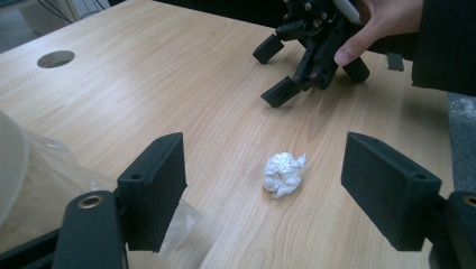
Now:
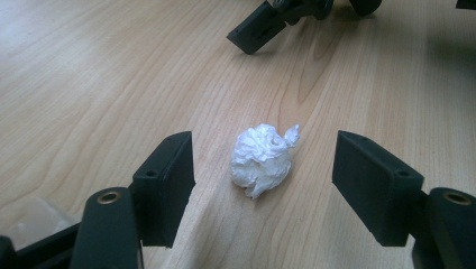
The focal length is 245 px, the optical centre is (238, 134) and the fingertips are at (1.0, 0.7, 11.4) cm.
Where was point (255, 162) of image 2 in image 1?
[279, 174]
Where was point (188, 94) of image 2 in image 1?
[233, 132]
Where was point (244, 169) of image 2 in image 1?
[272, 178]
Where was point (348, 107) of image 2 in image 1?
[342, 146]
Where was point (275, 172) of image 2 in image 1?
[291, 181]
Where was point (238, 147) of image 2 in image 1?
[269, 164]
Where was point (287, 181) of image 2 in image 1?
[299, 190]
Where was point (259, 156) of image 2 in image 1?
[282, 169]
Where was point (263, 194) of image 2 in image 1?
[283, 196]
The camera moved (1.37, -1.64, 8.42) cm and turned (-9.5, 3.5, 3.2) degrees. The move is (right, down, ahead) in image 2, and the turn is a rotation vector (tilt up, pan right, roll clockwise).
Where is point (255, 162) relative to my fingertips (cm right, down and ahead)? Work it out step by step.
In image 1: (279, 174)
Lens distortion: small
Without the rotation = (279, 174) rotated by (9.5, -3.5, -3.2) degrees = (264, 131)
Shift in y = 131 − 162 = -31 px
Pixels from centre = 131 − 134 = -3 px
Depth = (focal length × move down − pixels from centre × move ahead) / shift = (245 × (-1.64) − (-3) × 8.42) / (-31) = (-401.8 − (-25.26)) / (-31) = -376.54 / (-31) = 12.1 cm
Right of the camera = (x − centre x) × depth / focal length = (255 − 238) × 12.1 / 245 = 0.8 cm
Down from the camera = (y − centre y) × depth / focal length = (162 − 134) × 12.1 / 245 = 1.4 cm
From the fingertips = (right, down, depth) − fingertips = (0.8, 1.4, 12.1) − (1.0, 0.7, 11.4) = (-0.2, 0.7, 0.7) cm
Would closing now pinch that exact spot? maybe
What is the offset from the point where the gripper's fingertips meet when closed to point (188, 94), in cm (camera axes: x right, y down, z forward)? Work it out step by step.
In image 1: (233, 132)
Lens distortion: small
Without the rotation = (233, 132) rotated by (9.5, -3.5, -3.2) degrees = (217, 92)
Shift in x = 217 − 188 = 29 px
Pixels from centre = 217 − 238 = -21 px
Depth = (focal length × move right − pixels from centre × move ahead) / shift = (245 × 1.37 − (-21) × 8.42) / 29 = (335.65 − (-176.82)) / 29 = 512.47 / 29 = 17.7 cm
Right of the camera = (x − centre x) × depth / focal length = (188 − 238) × 17.7 / 245 = -3.6 cm
Down from the camera = (y − centre y) × depth / focal length = (94 − 134) × 17.7 / 245 = -2.9 cm
From the fingertips = (right, down, depth) − fingertips = (-3.6, -2.9, 17.7) − (1.0, 0.7, 11.4) = (-4.6, -3.6, 6.3) cm
Would closing now pinch that exact spot? no
